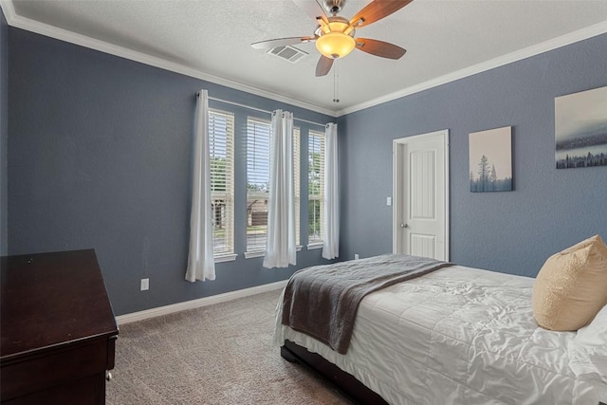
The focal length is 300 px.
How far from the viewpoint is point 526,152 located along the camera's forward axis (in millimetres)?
3006

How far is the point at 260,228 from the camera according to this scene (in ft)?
13.4

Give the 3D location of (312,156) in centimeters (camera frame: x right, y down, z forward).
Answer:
(14, -72, 470)

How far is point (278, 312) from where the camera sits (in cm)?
231

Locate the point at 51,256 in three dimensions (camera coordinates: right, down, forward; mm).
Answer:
(-1607, 345, 1903)

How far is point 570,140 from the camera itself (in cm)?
272

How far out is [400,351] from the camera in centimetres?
152

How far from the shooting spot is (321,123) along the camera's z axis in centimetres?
481

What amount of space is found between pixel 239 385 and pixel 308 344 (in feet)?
1.77

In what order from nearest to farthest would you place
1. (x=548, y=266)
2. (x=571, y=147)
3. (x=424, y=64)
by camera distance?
1. (x=548, y=266)
2. (x=571, y=147)
3. (x=424, y=64)

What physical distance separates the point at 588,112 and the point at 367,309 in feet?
8.91

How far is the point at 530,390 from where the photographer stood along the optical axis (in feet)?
3.59

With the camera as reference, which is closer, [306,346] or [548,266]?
[548,266]

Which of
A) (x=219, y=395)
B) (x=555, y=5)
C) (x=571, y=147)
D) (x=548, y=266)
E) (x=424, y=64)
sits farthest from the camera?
(x=424, y=64)

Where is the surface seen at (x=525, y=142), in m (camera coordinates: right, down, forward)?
(2.24, -0.60, 3.01)

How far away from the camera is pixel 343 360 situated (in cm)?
180

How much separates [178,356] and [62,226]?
1592 mm

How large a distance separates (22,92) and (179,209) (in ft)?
5.38

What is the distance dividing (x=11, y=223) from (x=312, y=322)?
2617mm

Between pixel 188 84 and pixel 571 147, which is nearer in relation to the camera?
pixel 571 147

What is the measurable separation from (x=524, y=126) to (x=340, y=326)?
2.80m

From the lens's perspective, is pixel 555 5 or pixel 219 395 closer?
pixel 219 395

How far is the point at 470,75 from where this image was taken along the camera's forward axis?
340 cm
